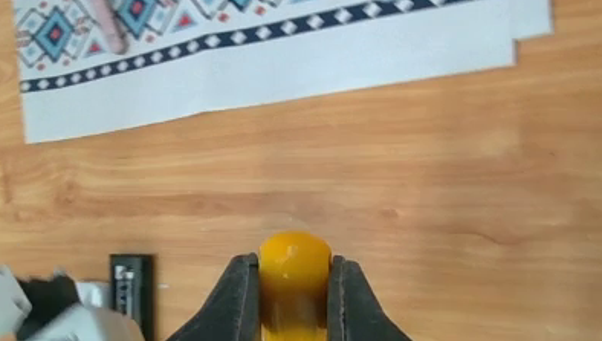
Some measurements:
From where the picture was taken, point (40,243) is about 520 millimetres away.
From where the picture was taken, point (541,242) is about 291 millimetres away.
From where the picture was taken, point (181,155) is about 429 millimetres away.
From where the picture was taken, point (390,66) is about 338 millimetres away.
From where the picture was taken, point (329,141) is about 360 millimetres away.
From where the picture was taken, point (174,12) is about 432 millimetres away.
